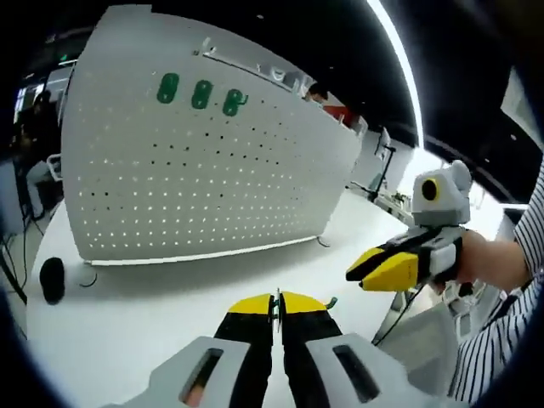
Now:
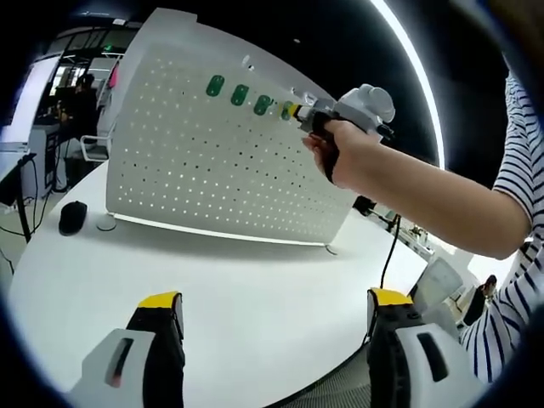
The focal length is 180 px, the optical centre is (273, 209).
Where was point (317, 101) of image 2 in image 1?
[286, 75]
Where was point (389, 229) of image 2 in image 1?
[373, 199]
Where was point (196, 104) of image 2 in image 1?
[148, 116]
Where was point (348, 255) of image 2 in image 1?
[341, 242]
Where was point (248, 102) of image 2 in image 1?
[214, 102]
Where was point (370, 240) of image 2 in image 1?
[358, 218]
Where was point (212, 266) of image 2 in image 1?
[207, 299]
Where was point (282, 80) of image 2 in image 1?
[248, 58]
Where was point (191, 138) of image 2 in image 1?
[150, 162]
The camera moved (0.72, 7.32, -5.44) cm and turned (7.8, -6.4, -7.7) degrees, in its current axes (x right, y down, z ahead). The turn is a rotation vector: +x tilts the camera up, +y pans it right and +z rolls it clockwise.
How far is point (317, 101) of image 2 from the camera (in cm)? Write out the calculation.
Match in image 1: (286, 75)
Lens distortion: too large to triangulate
Depth ≈ 249.2 cm
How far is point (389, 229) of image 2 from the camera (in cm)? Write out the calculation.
Match in image 1: (373, 199)
Lens distortion: too large to triangulate
Depth ≈ 190.2 cm
